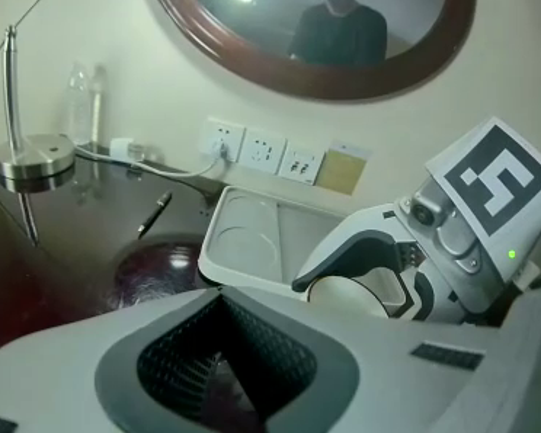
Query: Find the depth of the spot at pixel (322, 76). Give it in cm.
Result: 39.5 centimetres.
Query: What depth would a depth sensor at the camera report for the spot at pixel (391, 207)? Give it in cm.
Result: 19.4 centimetres.
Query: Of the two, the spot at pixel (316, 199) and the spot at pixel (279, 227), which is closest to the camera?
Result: The spot at pixel (279, 227).
